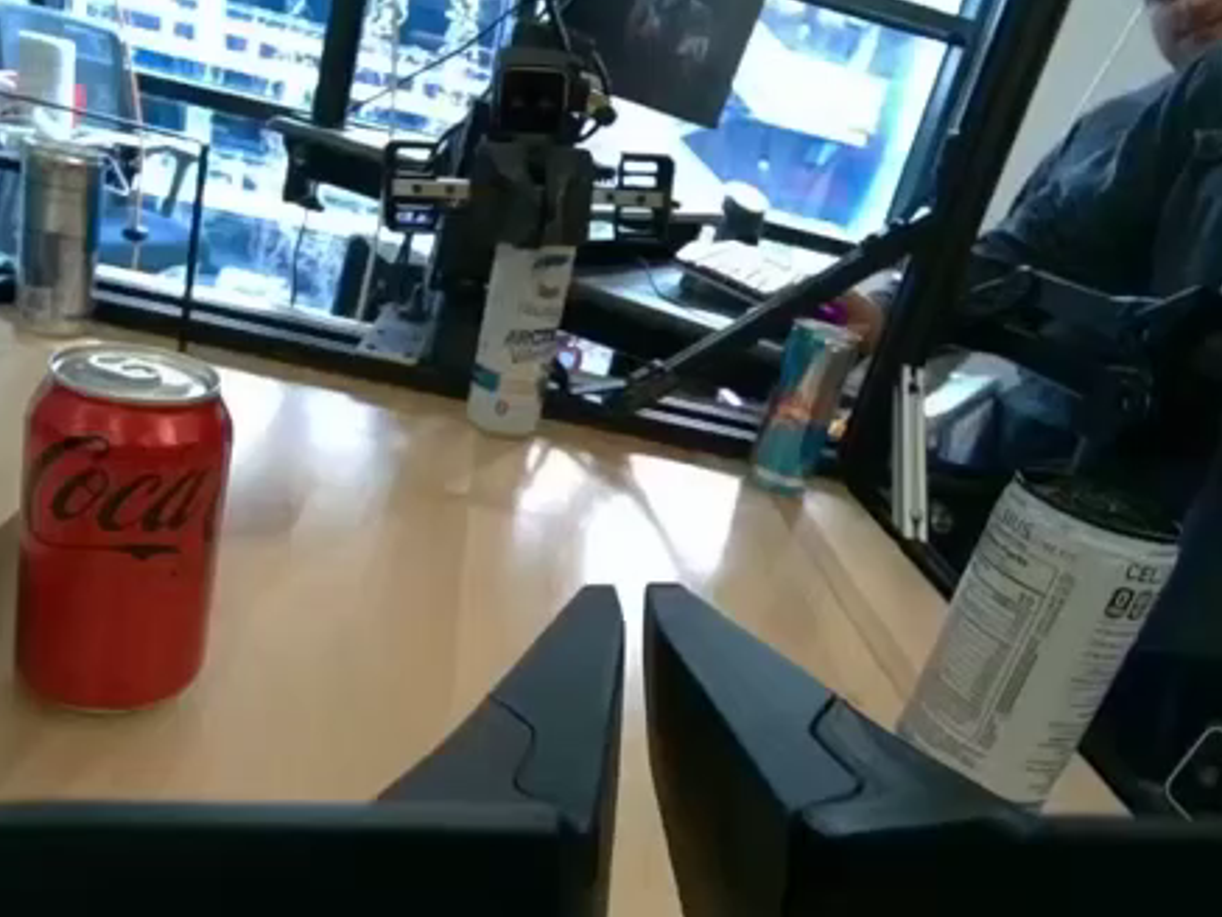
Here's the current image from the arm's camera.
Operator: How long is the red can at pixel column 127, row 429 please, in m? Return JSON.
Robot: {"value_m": 0.126}
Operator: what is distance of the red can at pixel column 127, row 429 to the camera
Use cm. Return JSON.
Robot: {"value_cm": 28.1}
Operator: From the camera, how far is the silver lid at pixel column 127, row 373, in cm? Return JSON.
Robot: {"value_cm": 29.7}
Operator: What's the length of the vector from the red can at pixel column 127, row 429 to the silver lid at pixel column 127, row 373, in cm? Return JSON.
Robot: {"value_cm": 2.7}
